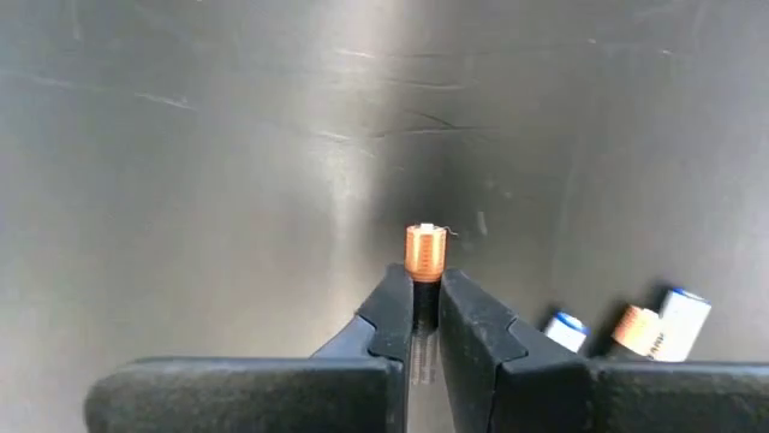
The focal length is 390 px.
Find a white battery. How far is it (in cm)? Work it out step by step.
Position in the image: (567, 331)
Opposite edges: (551, 321), (583, 340)
Size in pixels = √((583 - 551)² + (340 - 321)²) = 37 px
Actual size ≈ 1.2 cm
Distance from the camera = focal length × actual size / size in pixels = 390 × 1.2 / 37 = 12.6 cm
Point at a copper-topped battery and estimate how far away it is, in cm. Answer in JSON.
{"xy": [434, 256], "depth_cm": 9.5}
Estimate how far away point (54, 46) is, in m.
0.12
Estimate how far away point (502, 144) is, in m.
0.12
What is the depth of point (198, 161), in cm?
12.6
